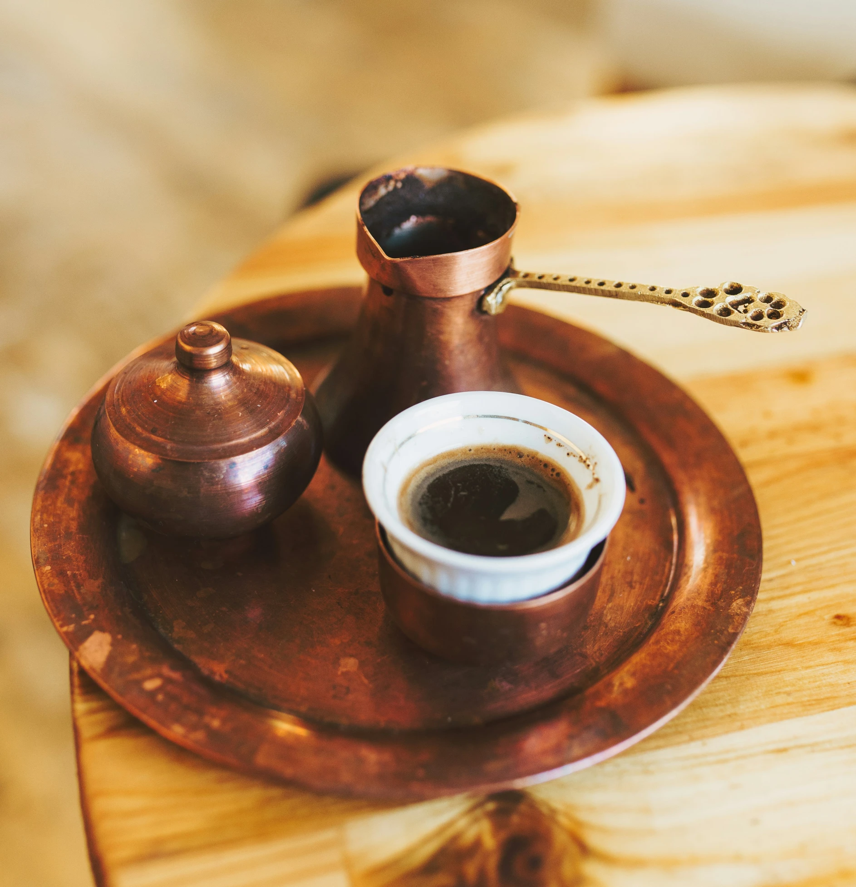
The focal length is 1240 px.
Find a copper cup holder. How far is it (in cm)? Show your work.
Position in the image: (488, 620)
Edge pixels: (387, 608), (585, 618)
Size in pixels = sqrt((585 - 387)**2 + (618 - 608)**2) = 198 px
Actual size ~ 5.0 cm
Distance = focal length * actual size / size in pixels = 1240 * 5.0 / 198 = 31.3 cm
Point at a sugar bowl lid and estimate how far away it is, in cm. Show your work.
Position in the image: (205, 396)
Edge pixels: (104, 405), (304, 387)
Size in pixels = sqrt((304 - 104)**2 + (405 - 387)**2) = 201 px
Actual size ~ 5.3 cm
Distance = focal length * actual size / size in pixels = 1240 * 5.3 / 201 = 32.7 cm
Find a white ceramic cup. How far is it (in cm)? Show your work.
Position in the image: (492, 428)
Edge pixels: (363, 475), (623, 501)
Size in pixels = sqrt((623 - 363)**2 + (501 - 475)**2) = 261 px
Actual size ~ 6.9 cm
Distance = focal length * actual size / size in pixels = 1240 * 6.9 / 261 = 32.8 cm
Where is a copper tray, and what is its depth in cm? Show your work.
Position in the image: (330, 629)
Edge pixels: (58, 629), (756, 559)
Size in pixels = sqrt((756 - 58)**2 + (629 - 559)**2) = 702 px
Actual size ~ 19.3 cm
Distance = focal length * actual size / size in pixels = 1240 * 19.3 / 702 = 34.1 cm
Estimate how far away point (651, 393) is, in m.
0.42
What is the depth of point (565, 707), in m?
0.32
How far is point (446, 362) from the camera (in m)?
0.36
